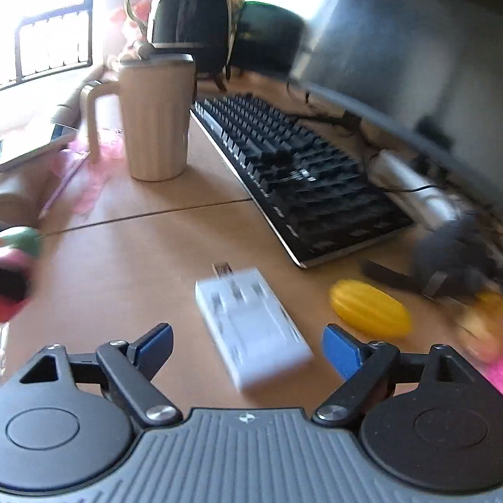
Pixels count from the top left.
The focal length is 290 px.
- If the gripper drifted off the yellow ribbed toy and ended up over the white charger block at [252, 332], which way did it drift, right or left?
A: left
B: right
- A
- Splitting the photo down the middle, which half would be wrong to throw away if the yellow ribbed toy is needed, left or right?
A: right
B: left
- A
